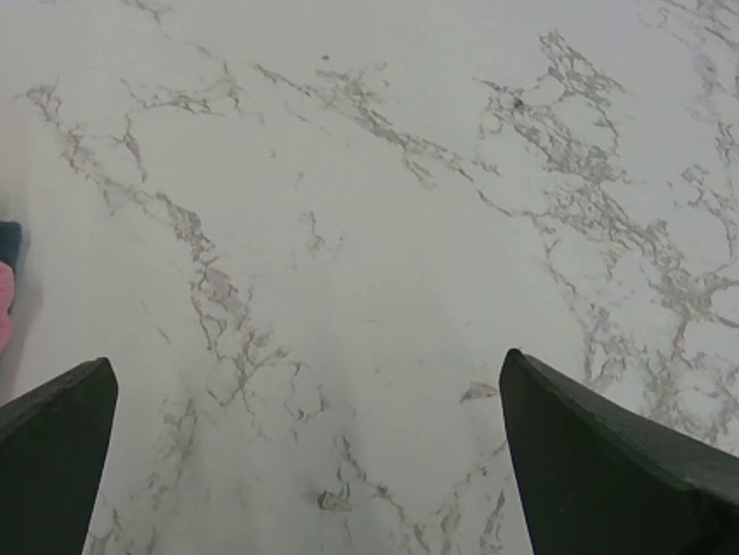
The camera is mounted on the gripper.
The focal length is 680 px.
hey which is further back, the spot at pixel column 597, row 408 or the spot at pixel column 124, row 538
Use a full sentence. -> From the camera's viewpoint, the farther of the spot at pixel column 597, row 408 and the spot at pixel column 124, row 538 is the spot at pixel column 124, row 538.
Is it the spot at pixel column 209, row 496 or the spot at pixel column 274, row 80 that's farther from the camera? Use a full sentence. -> Given the spot at pixel column 209, row 496 and the spot at pixel column 274, row 80, the farther one from the lens is the spot at pixel column 274, row 80.
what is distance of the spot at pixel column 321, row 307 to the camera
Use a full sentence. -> The spot at pixel column 321, row 307 is at a depth of 0.246 meters.
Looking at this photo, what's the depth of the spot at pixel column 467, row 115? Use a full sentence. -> Looking through the camera, the spot at pixel column 467, row 115 is about 0.303 meters away.
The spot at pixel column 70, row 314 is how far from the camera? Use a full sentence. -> The image puts the spot at pixel column 70, row 314 at a depth of 0.233 meters.
